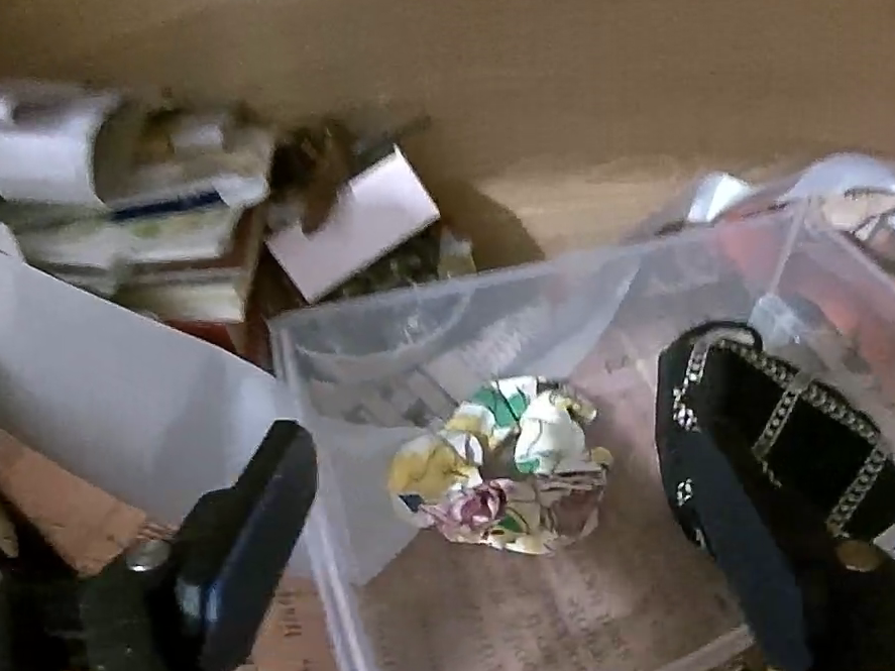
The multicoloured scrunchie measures 7.9 cm across.
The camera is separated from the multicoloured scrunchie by 21.4 cm.
